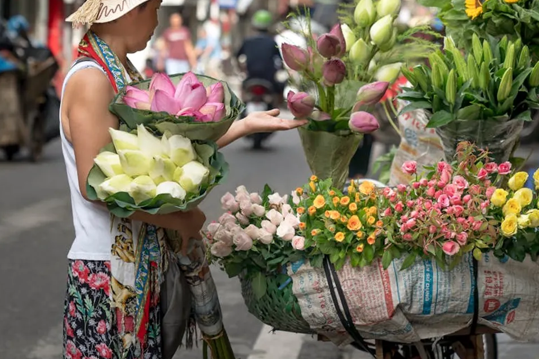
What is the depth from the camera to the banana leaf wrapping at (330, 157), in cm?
392.4
